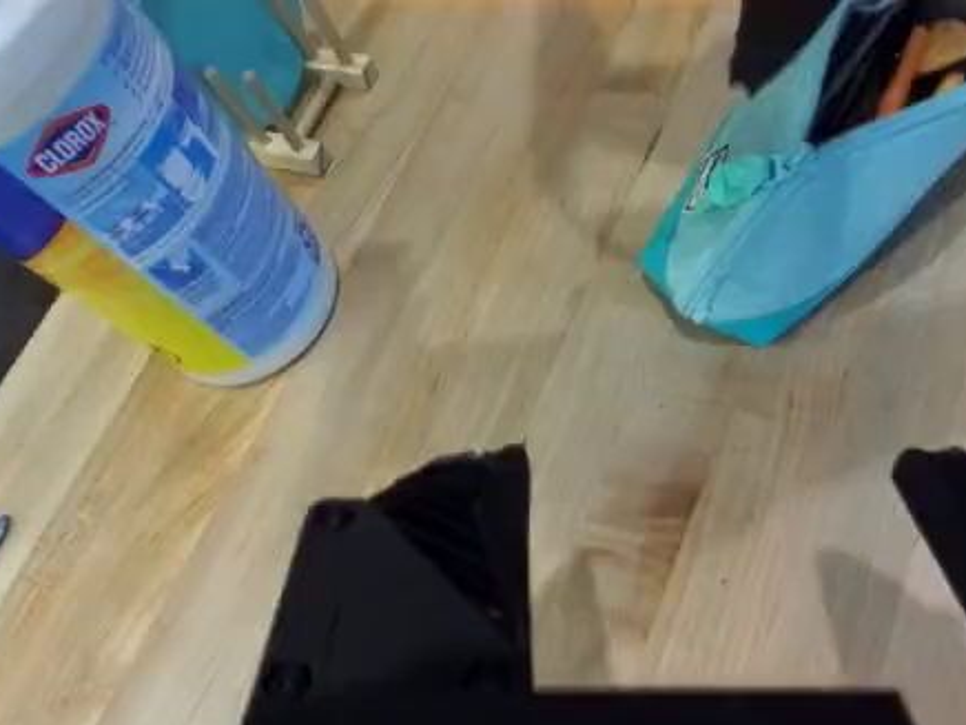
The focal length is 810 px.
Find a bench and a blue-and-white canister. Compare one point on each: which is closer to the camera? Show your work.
Bench: at (497, 333), depth ≈ 42.2 cm
Blue-and-white canister: at (120, 211), depth ≈ 31.3 cm
Comparison: 31.3 < 42.2
Closer to the camera: blue-and-white canister
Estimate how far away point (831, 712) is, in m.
0.086
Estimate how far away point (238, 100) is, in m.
0.455
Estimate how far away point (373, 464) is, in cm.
40.9
